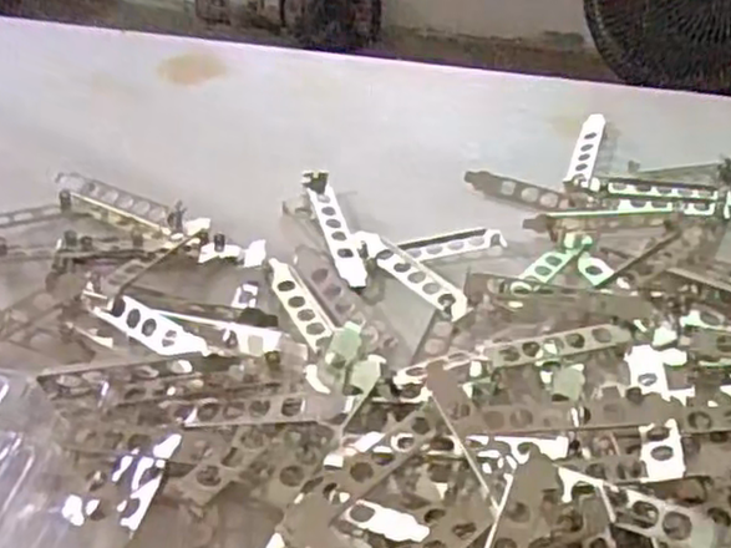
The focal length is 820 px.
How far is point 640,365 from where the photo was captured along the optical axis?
18.79 inches

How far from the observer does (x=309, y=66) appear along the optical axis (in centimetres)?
82.5

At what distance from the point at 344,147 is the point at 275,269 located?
174 mm

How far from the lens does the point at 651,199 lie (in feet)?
2.081

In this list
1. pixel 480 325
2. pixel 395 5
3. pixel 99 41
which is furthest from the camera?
pixel 395 5

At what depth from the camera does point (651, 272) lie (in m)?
0.549

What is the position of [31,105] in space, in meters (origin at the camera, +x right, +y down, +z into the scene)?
(-0.310, -0.157, 0.784)

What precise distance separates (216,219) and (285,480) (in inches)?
10.74

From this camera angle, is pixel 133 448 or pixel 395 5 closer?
pixel 133 448

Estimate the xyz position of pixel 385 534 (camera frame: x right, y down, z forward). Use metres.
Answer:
(0.010, 0.129, 0.408)

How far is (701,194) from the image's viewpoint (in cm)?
62.8

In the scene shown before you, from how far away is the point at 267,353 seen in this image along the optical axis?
480mm

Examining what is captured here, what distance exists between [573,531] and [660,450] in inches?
2.40

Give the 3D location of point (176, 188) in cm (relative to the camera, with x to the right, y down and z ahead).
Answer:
(-15.3, -6.9, 67.6)

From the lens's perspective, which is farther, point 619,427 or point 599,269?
point 599,269

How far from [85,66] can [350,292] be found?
1.495 ft

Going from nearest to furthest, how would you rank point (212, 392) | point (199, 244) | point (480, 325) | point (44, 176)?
1. point (212, 392)
2. point (480, 325)
3. point (199, 244)
4. point (44, 176)

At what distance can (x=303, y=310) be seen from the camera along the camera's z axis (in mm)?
555

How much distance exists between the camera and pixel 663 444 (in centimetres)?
40.9

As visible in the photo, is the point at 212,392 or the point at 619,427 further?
the point at 212,392

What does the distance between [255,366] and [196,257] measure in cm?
13.4

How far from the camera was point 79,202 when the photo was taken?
645 mm

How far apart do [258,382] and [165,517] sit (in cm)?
9.1
